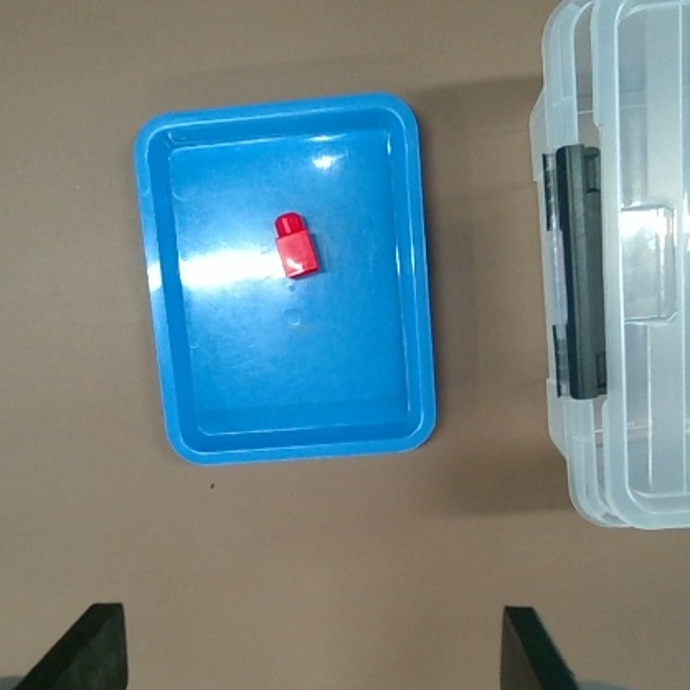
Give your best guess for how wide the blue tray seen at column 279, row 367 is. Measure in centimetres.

26.5 cm

